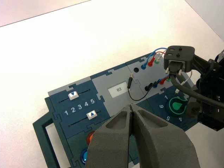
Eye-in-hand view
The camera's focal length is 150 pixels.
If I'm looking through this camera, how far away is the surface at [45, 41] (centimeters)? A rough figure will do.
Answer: Roughly 48cm
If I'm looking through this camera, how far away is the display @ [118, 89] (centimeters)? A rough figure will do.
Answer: Roughly 37cm
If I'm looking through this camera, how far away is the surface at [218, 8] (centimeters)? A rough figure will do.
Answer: Roughly 58cm
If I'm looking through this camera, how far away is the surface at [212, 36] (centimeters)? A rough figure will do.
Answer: Roughly 61cm
